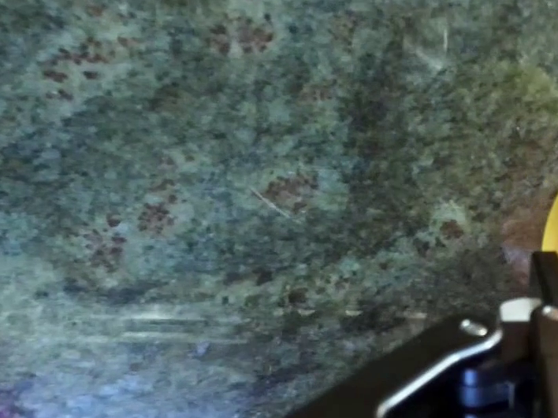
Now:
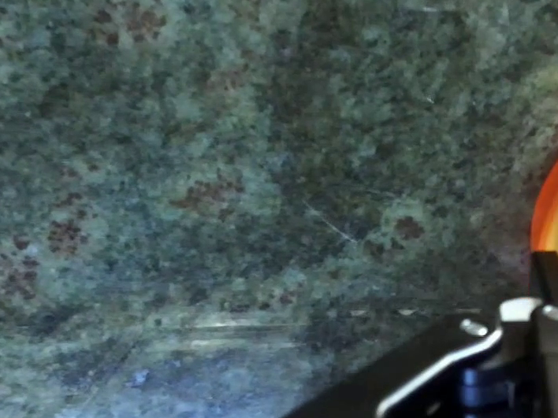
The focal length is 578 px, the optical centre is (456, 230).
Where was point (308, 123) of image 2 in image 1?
[380, 134]
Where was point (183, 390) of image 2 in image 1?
[238, 362]
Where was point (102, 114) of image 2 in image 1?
[204, 112]
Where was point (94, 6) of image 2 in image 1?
[213, 19]
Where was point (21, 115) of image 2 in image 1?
[133, 107]
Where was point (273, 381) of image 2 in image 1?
[319, 358]
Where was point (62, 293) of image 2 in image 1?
[143, 268]
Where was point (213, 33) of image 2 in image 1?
[311, 51]
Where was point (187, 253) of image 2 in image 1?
[260, 239]
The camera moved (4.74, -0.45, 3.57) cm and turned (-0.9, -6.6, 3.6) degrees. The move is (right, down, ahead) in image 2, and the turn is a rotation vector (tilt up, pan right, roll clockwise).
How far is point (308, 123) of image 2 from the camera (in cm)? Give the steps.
Same point in image 1: (380, 134)
Lens distortion: small
With the camera's turn undone = (380, 134) rotated by (0.9, 6.6, -3.6) degrees = (441, 128)
Disparity in x = 441 - 308 = 133 px
Pixels from centre = 441 - 456 = -15 px
Depth = (focal length × move right - pixels from centre × move ahead) / disparity = (578 × 4.74 - (-15) × 3.57) / 133 = (2739.72 - (-53.55)) / 133 = 2793.27 / 133 = 21.0 cm
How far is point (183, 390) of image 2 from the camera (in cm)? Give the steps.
Same point in image 1: (238, 362)
Lens distortion: small
With the camera's turn undone = (238, 362) rotated by (0.9, 6.6, -3.6) degrees = (320, 359)
Disparity in x = 320 - 183 = 137 px
Pixels from centre = 320 - 456 = -136 px
Depth = (focal length × move right - pixels from centre × move ahead) / disparity = (578 × 4.74 - (-136) × 3.57) / 137 = (2739.72 - (-485.52)) / 137 = 3225.24 / 137 = 23.5 cm
